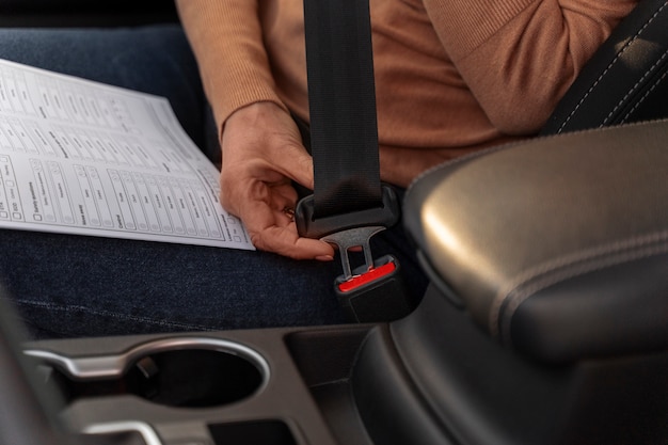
the cup holder at (162, 374) camera depth = 84.6 cm
the red release button at (367, 277) actual length = 4.2 cm
grip width for the seat belt buckle at (370, 276) = 6.1 cm
